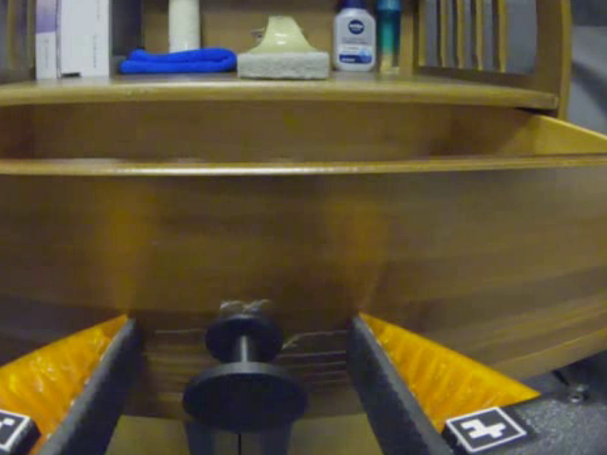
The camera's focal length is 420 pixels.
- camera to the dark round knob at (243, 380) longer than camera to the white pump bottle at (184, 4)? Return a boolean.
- false
